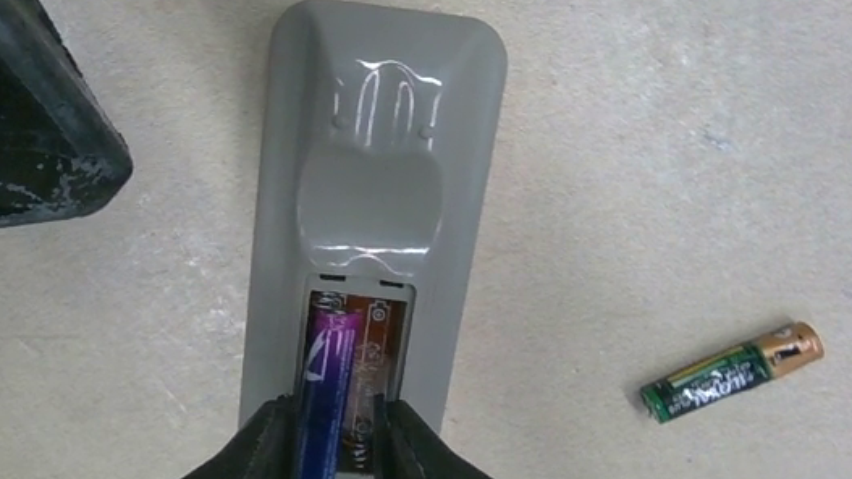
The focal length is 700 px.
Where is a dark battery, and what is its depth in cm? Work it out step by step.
Location: (778, 353)
Opposite edges: (647, 406), (819, 337)
Size in the image = sqrt((819 - 647)**2 + (406 - 337)**2) = 185 px
Actual size ~ 4.4 cm
Depth = focal length * actual size / size in the image = 700 * 4.4 / 185 = 16.6 cm
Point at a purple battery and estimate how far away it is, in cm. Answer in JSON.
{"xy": [335, 329], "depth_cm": 15.4}
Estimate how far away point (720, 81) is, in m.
0.158
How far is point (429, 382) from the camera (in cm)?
16.1
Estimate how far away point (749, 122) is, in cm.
16.1
